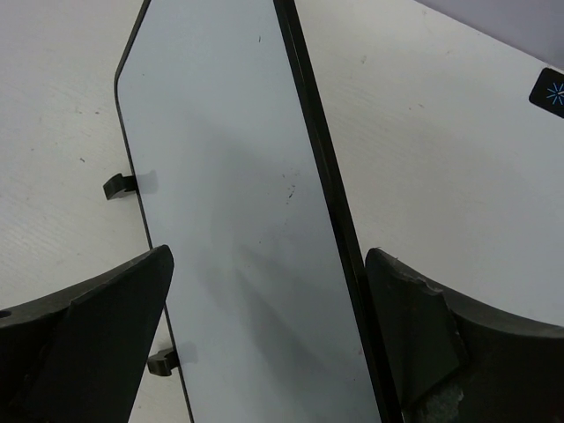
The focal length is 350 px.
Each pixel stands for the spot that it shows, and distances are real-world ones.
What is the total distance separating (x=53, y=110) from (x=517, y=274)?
0.425 metres

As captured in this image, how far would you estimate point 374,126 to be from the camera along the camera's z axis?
11.55 inches

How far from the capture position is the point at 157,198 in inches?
9.96

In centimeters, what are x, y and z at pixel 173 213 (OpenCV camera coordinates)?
(-7.4, -0.2, 23.5)

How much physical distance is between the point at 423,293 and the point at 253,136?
0.094 metres

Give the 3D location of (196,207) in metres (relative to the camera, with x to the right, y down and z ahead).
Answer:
(-0.050, -0.005, 0.204)

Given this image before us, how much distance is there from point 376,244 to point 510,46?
0.683 feet

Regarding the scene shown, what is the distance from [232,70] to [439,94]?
8.37 inches

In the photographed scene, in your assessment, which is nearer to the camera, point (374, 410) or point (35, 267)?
point (374, 410)

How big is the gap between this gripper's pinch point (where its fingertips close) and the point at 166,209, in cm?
12.1

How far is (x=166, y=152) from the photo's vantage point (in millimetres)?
227

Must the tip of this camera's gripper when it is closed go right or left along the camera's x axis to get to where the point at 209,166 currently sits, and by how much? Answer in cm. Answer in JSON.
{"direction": "left", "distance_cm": 3.3}

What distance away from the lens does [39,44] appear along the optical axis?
0.305 metres

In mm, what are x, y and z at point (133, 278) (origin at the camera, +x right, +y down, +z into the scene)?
(-49, 21, 114)

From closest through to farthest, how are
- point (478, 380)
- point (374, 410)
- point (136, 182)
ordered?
point (478, 380) → point (374, 410) → point (136, 182)

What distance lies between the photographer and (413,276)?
0.362 ft

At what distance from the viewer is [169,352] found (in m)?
0.278

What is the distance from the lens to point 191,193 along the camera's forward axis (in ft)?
0.678

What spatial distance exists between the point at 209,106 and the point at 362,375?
0.461 ft

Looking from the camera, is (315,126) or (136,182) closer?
(315,126)

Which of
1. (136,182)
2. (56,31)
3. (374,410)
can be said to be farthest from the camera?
(56,31)

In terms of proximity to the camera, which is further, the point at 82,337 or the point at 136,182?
the point at 136,182

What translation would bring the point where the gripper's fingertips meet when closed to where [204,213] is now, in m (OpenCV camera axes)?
(-0.039, -0.018, 0.049)

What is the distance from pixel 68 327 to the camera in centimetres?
7.9

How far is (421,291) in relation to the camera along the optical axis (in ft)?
0.316

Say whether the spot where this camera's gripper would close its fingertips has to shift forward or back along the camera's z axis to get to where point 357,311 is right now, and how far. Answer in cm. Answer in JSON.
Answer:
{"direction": "back", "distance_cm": 2.8}
